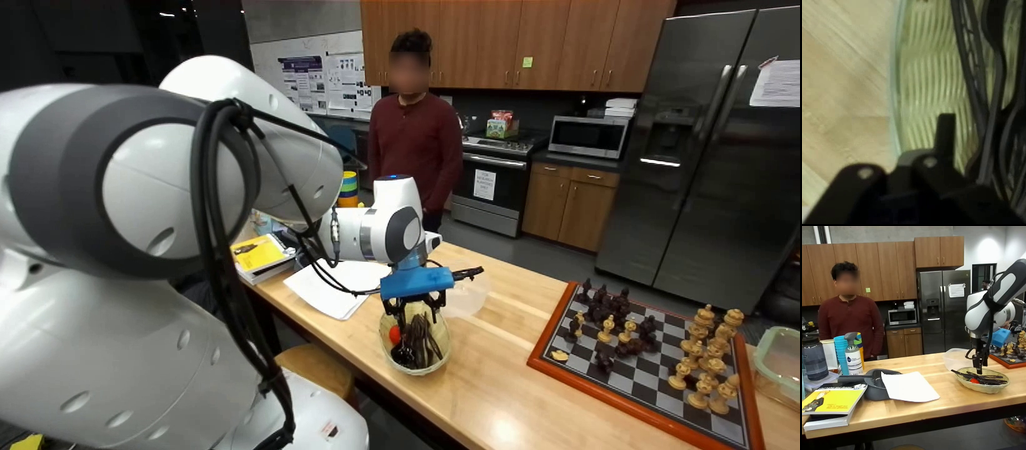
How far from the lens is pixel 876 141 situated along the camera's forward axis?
0.27 metres

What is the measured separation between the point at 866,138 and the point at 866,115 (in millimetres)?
17

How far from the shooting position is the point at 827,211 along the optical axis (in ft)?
0.33

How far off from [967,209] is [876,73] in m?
0.17

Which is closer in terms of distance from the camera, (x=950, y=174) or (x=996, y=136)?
(x=950, y=174)

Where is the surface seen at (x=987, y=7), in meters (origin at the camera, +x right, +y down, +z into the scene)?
(0.040, -0.057, 0.205)

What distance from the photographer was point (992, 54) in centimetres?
21.5

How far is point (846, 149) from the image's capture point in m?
0.28

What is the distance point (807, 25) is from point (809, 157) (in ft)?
0.31

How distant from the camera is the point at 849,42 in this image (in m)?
0.25

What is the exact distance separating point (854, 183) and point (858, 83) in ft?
0.51

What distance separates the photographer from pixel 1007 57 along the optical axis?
218 mm

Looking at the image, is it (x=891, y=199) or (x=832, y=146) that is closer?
(x=891, y=199)

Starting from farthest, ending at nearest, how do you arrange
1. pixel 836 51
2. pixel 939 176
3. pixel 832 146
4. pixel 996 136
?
pixel 832 146
pixel 836 51
pixel 996 136
pixel 939 176

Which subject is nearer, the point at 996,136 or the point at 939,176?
the point at 939,176

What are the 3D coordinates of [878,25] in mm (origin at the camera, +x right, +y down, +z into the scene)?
(-21, -53, 241)

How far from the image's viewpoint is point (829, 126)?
10.80 inches

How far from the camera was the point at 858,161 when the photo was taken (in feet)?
0.91

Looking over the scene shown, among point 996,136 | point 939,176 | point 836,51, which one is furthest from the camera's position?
point 836,51

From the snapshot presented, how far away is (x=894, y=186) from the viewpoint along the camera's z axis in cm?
11.7

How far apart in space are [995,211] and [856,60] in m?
0.18

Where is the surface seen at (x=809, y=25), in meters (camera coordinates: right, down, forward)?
(-0.065, -0.055, 0.253)
